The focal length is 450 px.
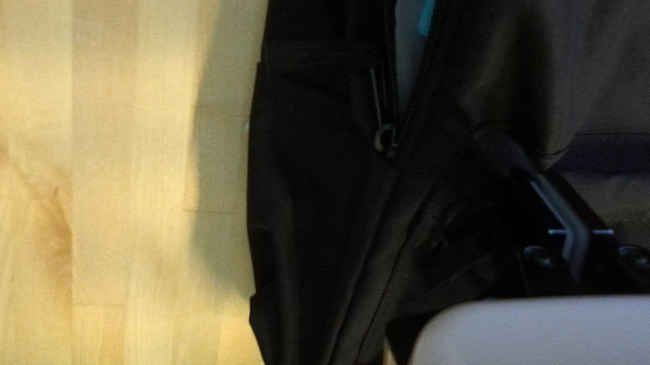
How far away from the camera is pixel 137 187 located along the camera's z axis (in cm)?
25.8

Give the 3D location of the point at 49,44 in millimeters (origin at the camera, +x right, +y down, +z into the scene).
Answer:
(-136, -69, 226)

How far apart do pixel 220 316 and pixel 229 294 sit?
0.017 metres

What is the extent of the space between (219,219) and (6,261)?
115mm

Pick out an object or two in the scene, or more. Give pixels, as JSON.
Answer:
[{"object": "partly open zipper", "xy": [395, 119]}]

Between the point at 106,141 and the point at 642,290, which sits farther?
the point at 106,141

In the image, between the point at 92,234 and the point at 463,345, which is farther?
the point at 92,234

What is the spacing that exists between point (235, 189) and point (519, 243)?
18.4 centimetres

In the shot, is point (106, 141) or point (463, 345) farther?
point (106, 141)

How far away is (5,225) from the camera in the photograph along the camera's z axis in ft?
0.819

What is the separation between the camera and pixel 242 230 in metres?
0.280

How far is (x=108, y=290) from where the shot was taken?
10.79 inches

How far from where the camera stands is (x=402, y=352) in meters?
0.091

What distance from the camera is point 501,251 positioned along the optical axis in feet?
0.422

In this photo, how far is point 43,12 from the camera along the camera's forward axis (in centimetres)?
22.1

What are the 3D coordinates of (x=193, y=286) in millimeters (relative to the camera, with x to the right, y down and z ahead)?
(-83, 66, 285)

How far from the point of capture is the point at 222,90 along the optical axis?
250 mm

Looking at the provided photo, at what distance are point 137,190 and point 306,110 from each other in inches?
4.78
